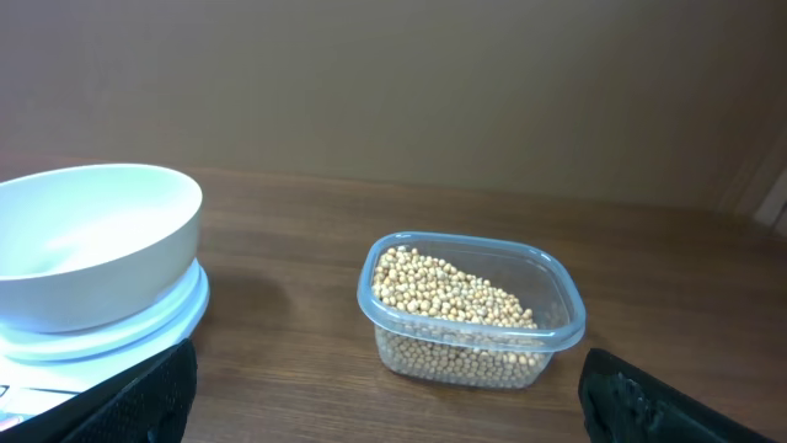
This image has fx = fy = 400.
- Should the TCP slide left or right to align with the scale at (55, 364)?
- Confirmed: left.
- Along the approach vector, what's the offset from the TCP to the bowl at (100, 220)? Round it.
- The bowl at (100, 220) is 10 inches ahead.
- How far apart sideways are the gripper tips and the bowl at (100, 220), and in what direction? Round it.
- Close to 10 inches to the left.
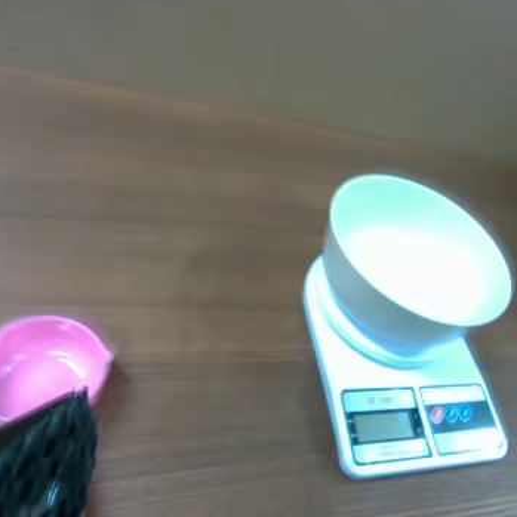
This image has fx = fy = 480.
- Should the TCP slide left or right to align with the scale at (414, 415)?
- Confirmed: right.
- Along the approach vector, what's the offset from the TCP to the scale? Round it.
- The scale is 8 inches ahead.
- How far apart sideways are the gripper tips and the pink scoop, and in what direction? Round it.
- Close to 7 inches to the left.
